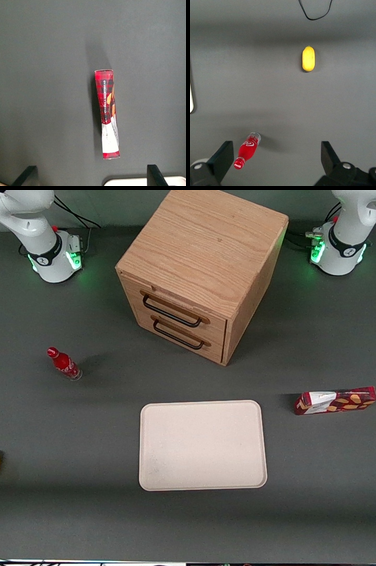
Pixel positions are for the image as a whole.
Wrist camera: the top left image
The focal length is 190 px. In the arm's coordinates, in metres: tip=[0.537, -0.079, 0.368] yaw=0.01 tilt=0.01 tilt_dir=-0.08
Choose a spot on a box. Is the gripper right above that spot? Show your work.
Box: pixel (108, 114)
Where the gripper would land: (98, 104)
Error right in the picture ≈ 0.025 m
Error up in the picture ≈ -0.008 m
Picture right, in the arm's axes = (cos(yaw), sin(yaw)) = (cos(0.01), sin(0.01)) = (1.000, 0.010)
Picture up, in the arm's axes = (-sin(yaw), cos(yaw)) = (-0.010, 1.000)
Move = error right × picture right + error up × picture up = 0.025 × (1.000, 0.010) + (-0.008) × (-0.010, 1.000) = (0.025, -0.008) m
New position = tip + move = (0.537, -0.079) + (0.025, -0.008) = (0.562, -0.087) m
Length of the move = √(0.025² + (-0.008)²) = 0.026 m
Lined up (within 0.02 m)? 0.026 ≥ 0.02, so no
